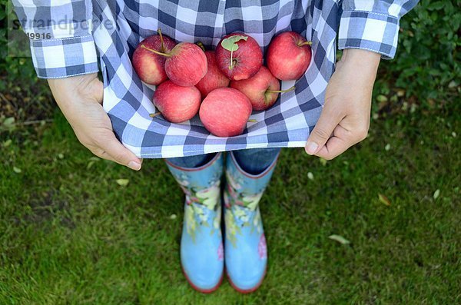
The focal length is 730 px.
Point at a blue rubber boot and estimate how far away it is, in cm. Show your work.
Location: (245, 227)
Edges: (231, 153), (245, 293)
Size in pixels = sqrt((245 - 231)**2 + (293 - 153)**2) = 141 px
Physical size ~ 34.0 cm
Depth = focal length * physical size / size in pixels = 730 * 34.0 / 141 = 176.0 cm
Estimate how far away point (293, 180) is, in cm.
191.8
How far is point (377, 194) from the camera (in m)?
1.895
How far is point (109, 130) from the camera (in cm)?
131.3
